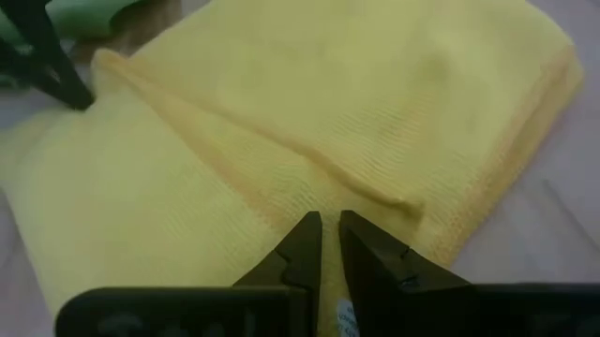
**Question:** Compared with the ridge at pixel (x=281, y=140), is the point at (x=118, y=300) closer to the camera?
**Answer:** yep

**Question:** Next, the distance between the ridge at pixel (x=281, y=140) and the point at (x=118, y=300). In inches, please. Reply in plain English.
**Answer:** As the crow flies, the ridge at pixel (x=281, y=140) to the point at (x=118, y=300) is 4 inches.

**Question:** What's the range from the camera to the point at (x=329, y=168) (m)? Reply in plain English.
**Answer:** The point at (x=329, y=168) appears at a camera distance of 0.11 meters.

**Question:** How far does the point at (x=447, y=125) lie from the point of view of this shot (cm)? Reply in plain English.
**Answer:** The point at (x=447, y=125) is at a depth of 11 centimeters.

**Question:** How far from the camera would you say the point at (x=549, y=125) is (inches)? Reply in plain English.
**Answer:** The point at (x=549, y=125) sits 4 inches from the camera.

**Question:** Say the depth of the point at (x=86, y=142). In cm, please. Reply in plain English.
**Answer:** Along the camera's viewing axis, the point at (x=86, y=142) is 14 centimeters out.

